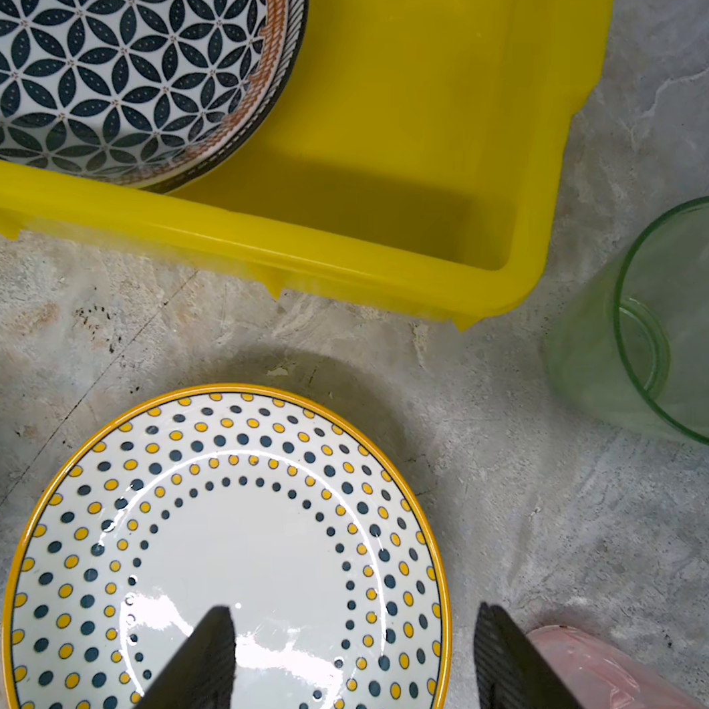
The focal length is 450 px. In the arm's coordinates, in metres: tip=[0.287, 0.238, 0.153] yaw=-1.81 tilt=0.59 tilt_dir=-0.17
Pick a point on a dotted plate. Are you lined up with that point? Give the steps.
Dotted plate: at (228, 548)
Spot straight below the gripper: (360, 514)
Offset right in the image ≈ -0.069 m
Offset up in the image ≈ -0.017 m
Image right, in the arm's axes = (cos(yaw), sin(yaw)) = (cos(-1.81), sin(-1.81)) = (-0.237, -0.972)
Image up, in the arm's axes = (-sin(yaw), cos(yaw)) = (0.972, -0.237)
Move = offset right · image right + offset up · image up = -0.069 · (-0.237, -0.972) + (-0.017) · (0.972, -0.237) = (0.000, 0.071) m
New position = tip + move = (0.287, 0.238) + (0.000, 0.071) = (0.287, 0.309) m
Distance to move = √(0.000² + 0.071²) = 0.071 m
Lined up (within 0.02 m)? 0.071 ≥ 0.02, so no
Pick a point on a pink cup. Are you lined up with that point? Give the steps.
Pink cup: at (651, 708)
Spot straight below the gripper: (360, 514)
Offset right in the image ≈ 0.094 m
Offset up in the image ≈ -0.045 m
Image right, in the arm's axes = (cos(yaw), sin(yaw)) = (cos(-1.81), sin(-1.81)) = (-0.237, -0.972)
Image up, in the arm's axes = (-sin(yaw), cos(yaw)) = (0.972, -0.237)
Move = offset right · image right + offset up · image up = 0.094 · (-0.237, -0.972) + (-0.045) · (0.972, -0.237) = (-0.066, -0.081) m
New position = tip + move = (0.287, 0.238) + (-0.066, -0.081) = (0.221, 0.157) m
Distance to move = √((-0.066)² + (-0.081)²) = 0.104 m
Lined up (within 0.02 m)? 0.104 ≥ 0.02, so no
